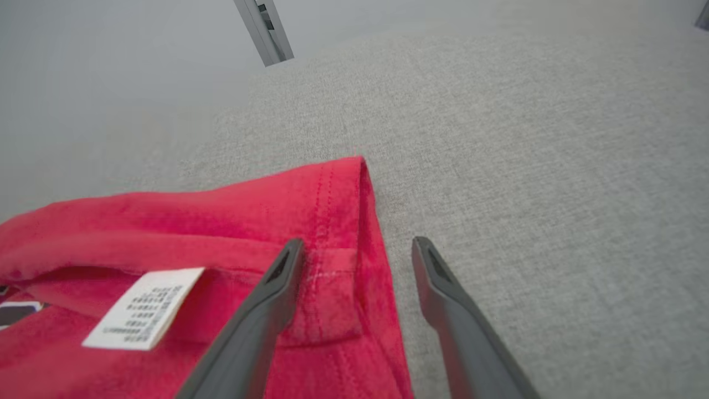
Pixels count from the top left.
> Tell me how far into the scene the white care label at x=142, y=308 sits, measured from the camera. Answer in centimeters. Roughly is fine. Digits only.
9
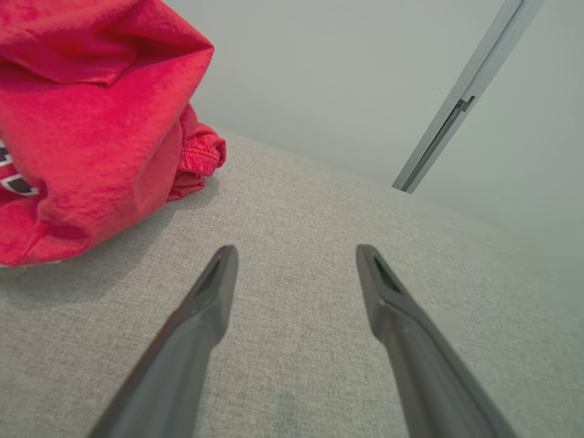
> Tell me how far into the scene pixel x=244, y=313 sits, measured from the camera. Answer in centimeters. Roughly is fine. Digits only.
19
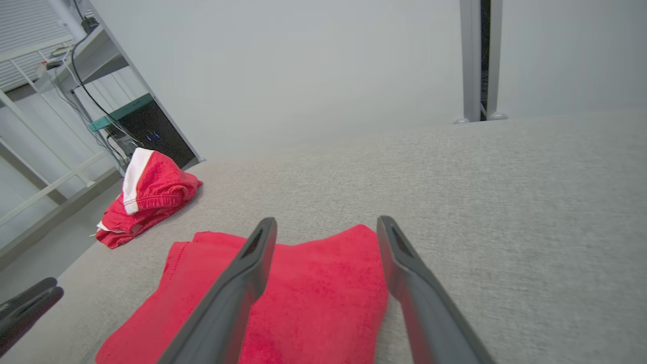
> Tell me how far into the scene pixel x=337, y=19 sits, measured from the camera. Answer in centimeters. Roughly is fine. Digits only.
52
